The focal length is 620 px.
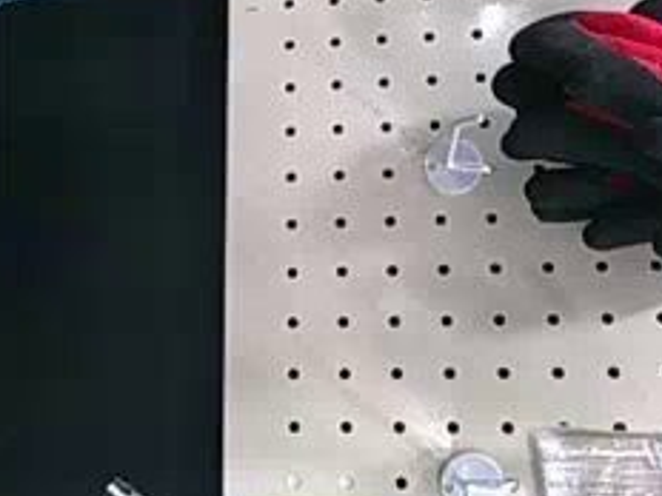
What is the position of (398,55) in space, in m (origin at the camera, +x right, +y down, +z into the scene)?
(0.041, -0.121, 0.387)

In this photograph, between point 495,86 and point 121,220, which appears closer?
point 495,86

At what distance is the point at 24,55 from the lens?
1.422 ft

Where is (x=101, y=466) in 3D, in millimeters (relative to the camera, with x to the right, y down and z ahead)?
(-144, 137, 381)

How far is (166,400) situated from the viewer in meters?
0.386

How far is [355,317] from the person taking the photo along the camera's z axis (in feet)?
1.189

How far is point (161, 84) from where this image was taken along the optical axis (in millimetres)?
423

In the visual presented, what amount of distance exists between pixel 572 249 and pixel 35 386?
0.343 metres

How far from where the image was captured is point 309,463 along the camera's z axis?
1.147 feet

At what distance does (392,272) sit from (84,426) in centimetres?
21.7

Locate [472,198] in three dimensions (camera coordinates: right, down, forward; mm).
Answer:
(82, -30, 373)

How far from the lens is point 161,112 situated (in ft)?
1.378

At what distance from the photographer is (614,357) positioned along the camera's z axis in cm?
35.9

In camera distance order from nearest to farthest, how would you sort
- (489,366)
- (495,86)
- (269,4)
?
(495,86), (489,366), (269,4)

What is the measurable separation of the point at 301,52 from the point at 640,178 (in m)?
0.206

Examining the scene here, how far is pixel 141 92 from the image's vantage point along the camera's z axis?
1.388ft

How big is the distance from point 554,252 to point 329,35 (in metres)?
0.189

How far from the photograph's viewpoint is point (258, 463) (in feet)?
1.145

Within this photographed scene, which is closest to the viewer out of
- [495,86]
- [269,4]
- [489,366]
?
[495,86]

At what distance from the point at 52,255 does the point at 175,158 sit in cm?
10.7

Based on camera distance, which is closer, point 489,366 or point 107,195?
point 489,366

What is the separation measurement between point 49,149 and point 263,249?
0.595ft

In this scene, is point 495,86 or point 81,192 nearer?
point 495,86
